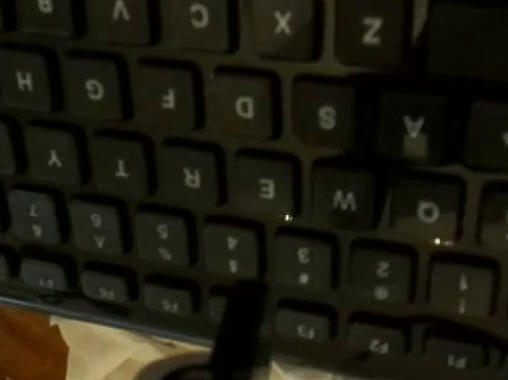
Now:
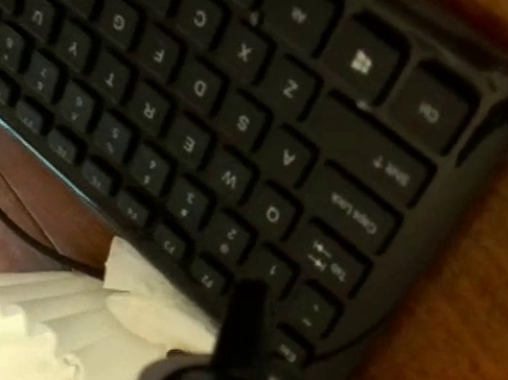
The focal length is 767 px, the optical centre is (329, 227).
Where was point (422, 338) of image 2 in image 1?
out of view
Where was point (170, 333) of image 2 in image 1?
out of view
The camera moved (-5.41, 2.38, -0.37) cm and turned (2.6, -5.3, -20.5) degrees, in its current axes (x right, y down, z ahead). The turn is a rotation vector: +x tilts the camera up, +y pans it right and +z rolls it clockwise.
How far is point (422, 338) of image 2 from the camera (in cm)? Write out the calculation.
Same point in image 1: out of view, so can't triangulate
Estimated depth ≈ 26.0 cm
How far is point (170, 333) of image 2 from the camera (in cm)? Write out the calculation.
Same point in image 1: out of view, so can't triangulate
Estimated depth ≈ 28.2 cm
